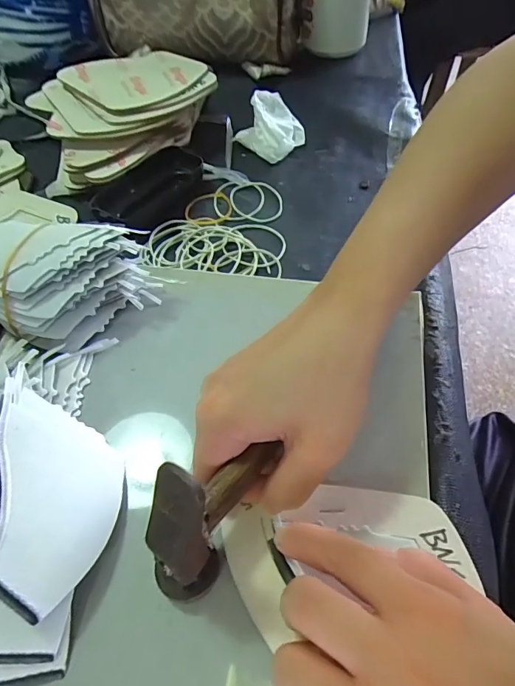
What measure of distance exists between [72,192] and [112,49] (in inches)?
10.23

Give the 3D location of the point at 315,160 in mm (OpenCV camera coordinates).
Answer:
(61, -191, 451)

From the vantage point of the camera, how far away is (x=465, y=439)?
26.1 cm

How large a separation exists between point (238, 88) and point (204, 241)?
252 millimetres

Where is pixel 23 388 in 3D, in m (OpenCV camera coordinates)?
(-0.129, 0.025, 0.237)

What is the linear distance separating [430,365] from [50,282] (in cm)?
25.0

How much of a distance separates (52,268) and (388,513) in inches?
9.36

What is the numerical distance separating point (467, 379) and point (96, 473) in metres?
1.066

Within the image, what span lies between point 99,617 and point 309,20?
0.630 m

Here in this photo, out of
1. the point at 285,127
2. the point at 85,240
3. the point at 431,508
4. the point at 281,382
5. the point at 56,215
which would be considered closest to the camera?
the point at 281,382

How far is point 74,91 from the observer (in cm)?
43.4

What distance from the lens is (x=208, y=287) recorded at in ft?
1.051

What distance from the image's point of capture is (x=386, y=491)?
0.749 ft

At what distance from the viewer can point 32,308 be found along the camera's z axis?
26.5 centimetres

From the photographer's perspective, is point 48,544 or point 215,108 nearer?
point 48,544

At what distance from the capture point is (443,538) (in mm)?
214

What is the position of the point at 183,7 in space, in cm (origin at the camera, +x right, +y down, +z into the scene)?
(-8.3, -37.5, 48.1)

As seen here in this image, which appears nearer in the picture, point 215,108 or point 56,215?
point 56,215

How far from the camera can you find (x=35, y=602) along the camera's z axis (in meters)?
0.187

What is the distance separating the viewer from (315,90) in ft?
1.597

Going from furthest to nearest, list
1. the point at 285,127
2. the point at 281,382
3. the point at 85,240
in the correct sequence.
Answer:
the point at 285,127 > the point at 85,240 > the point at 281,382

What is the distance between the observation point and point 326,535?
0.632 feet

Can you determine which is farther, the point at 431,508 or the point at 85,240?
the point at 85,240
